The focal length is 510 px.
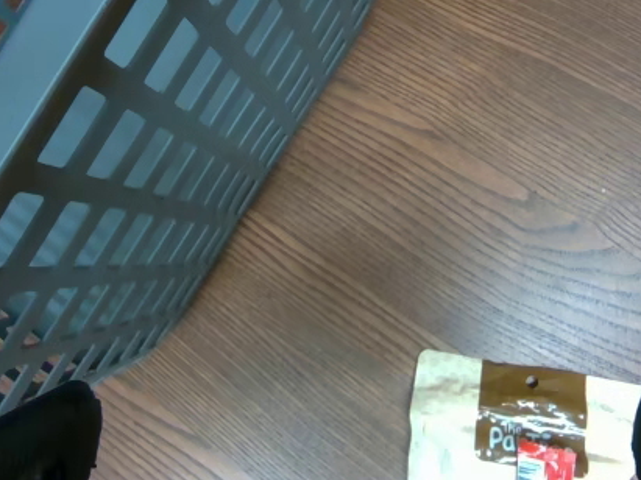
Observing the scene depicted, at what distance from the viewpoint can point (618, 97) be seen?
34.6cm

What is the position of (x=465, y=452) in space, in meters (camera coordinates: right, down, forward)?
(0.095, 0.140, 0.326)

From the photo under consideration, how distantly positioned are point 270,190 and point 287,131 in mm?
58

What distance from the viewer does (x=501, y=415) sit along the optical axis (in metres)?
0.328

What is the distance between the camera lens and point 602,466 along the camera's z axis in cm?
30.4

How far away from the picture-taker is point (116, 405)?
405 millimetres

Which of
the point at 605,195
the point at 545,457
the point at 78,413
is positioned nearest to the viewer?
the point at 78,413

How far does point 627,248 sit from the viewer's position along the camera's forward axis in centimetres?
33.7

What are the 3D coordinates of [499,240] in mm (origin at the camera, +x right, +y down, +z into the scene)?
(129, 1, 355)

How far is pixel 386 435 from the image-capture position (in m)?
0.361

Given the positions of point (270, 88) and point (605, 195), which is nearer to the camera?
point (270, 88)

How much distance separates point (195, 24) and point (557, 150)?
277mm

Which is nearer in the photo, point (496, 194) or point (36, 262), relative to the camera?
point (36, 262)

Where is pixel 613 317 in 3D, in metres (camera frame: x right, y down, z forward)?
(0.204, 0.054, 0.336)

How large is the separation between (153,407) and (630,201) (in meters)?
0.384

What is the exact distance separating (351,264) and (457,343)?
95mm

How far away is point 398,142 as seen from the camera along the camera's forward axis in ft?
1.232

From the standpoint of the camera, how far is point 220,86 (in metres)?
0.232

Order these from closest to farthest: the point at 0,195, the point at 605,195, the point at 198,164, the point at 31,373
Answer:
the point at 0,195 < the point at 31,373 < the point at 198,164 < the point at 605,195

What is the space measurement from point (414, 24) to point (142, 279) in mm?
272

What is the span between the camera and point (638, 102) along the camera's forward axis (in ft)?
1.126

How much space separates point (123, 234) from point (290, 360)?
0.194 m

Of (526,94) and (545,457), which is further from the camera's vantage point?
(526,94)
